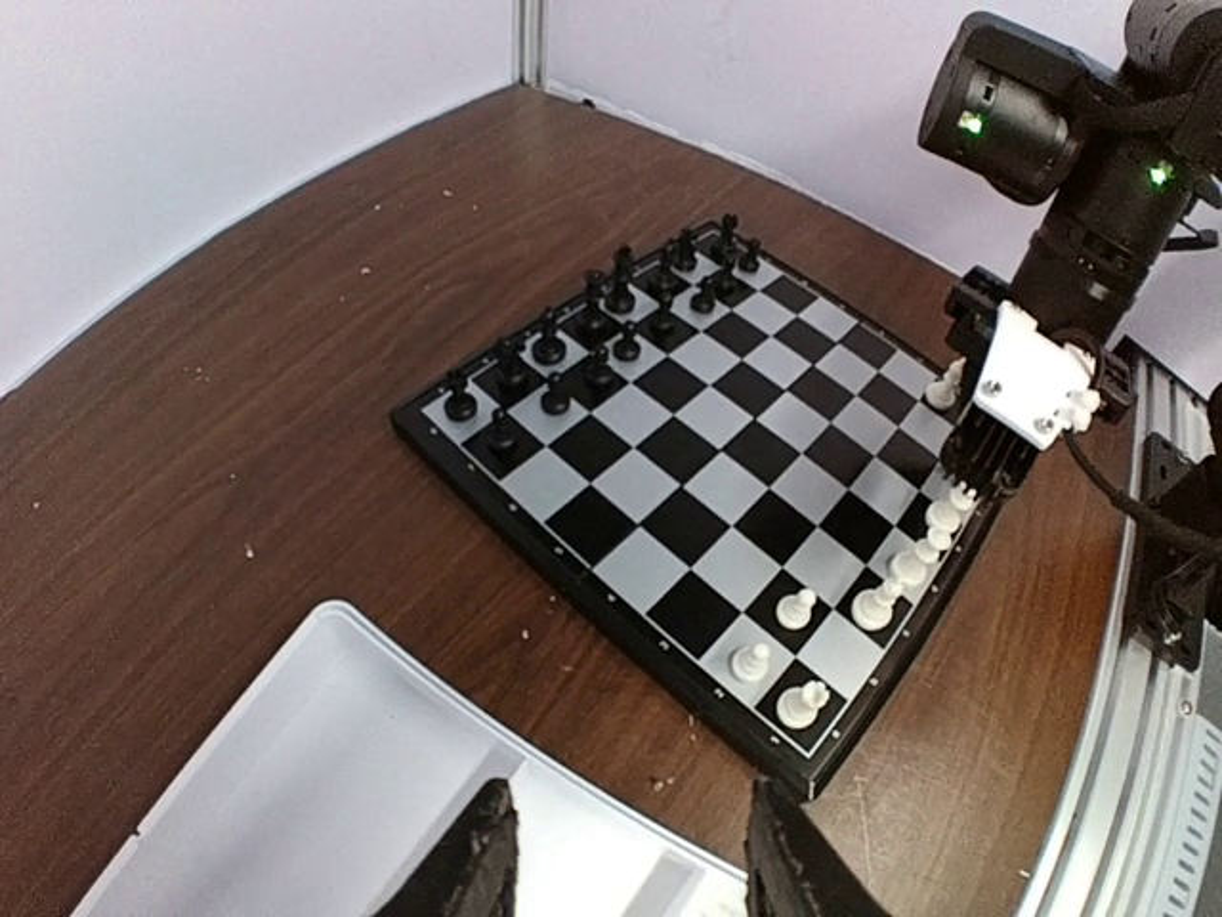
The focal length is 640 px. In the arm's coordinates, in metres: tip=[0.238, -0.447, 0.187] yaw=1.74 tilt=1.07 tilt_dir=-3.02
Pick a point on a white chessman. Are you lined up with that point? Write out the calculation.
White chessman: pixel (799, 705)
Going straight down, the gripper lands at: (593, 857)
Offset right in the picture: about 0.083 m
Offset up in the picture: about 0.061 m
Picture right, in the arm's axes = (cos(yaw), sin(yaw)) = (cos(1.74), sin(1.74)) = (-0.168, 0.986)
Picture up, in the arm's axes = (-sin(yaw), cos(yaw)) = (-0.986, -0.168)
Move = offset right * picture right + offset up * picture up = 0.083 * (-0.168, 0.986) + 0.061 * (-0.986, -0.168) = (-0.074, 0.072) m
Target = tip + move = (0.238, -0.447) + (-0.074, 0.072) = (0.164, -0.375) m
Distance to move = sqrt((-0.074)^2 + 0.072^2) = 0.103 m
Lined up (within 0.02 m)? 0.103 >= 0.02, so no
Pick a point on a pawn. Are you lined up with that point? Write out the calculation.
Pawn: pixel (625, 348)
Going straight down, the gripper lands at: (593, 857)
Offset right in the picture: about 0.007 m
Offset up in the picture: about 0.261 m
Picture right, in the arm's axes = (cos(yaw), sin(yaw)) = (cos(1.74), sin(1.74)) = (-0.168, 0.986)
Picture up, in the arm's axes = (-sin(yaw), cos(yaw)) = (-0.986, -0.168)
Move = offset right * picture right + offset up * picture up = 0.007 * (-0.168, 0.986) + 0.261 * (-0.986, -0.168) = (-0.259, -0.037) m
Target = tip + move = (0.238, -0.447) + (-0.259, -0.037) = (-0.021, -0.484) m
Distance to move = sqrt((-0.259)^2 + (-0.037)^2) = 0.262 m
Lined up (within 0.02 m)? 0.262 >= 0.02, so no
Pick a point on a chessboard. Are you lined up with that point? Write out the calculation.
Chessboard: pixel (701, 444)
Going straight down, the gripper lands at: (593, 857)
Offset right in the picture: about 0.048 m
Offset up in the picture: about 0.200 m
Picture right, in the arm's axes = (cos(yaw), sin(yaw)) = (cos(1.74), sin(1.74)) = (-0.168, 0.986)
Picture up, in the arm's axes = (-sin(yaw), cos(yaw)) = (-0.986, -0.168)
Move = offset right * picture right + offset up * picture up = 0.048 * (-0.168, 0.986) + 0.200 * (-0.986, -0.168) = (-0.205, 0.014) m
Target = tip + move = (0.238, -0.447) + (-0.205, 0.014) = (0.033, -0.433) m
Distance to move = sqrt((-0.205)^2 + 0.014^2) = 0.205 m
Lined up (within 0.02 m)? 0.205 >= 0.02, so no
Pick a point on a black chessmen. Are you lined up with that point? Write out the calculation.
Black chessmen: pixel (461, 405)
Going straight down, the gripper lands at: (593, 857)
Offset right in the picture: about -0.079 m
Offset up in the picture: about 0.211 m
Picture right, in the arm's axes = (cos(yaw), sin(yaw)) = (cos(1.74), sin(1.74)) = (-0.168, 0.986)
Picture up, in the arm's axes = (-sin(yaw), cos(yaw)) = (-0.986, -0.168)
Move = offset right * picture right + offset up * picture up = -0.079 * (-0.168, 0.986) + 0.211 * (-0.986, -0.168) = (-0.195, -0.113) m
Target = tip + move = (0.238, -0.447) + (-0.195, -0.113) = (0.043, -0.560) m
Distance to move = sqrt((-0.195)^2 + (-0.113)^2) = 0.225 m
Lined up (within 0.02 m)? 0.225 >= 0.02, so no
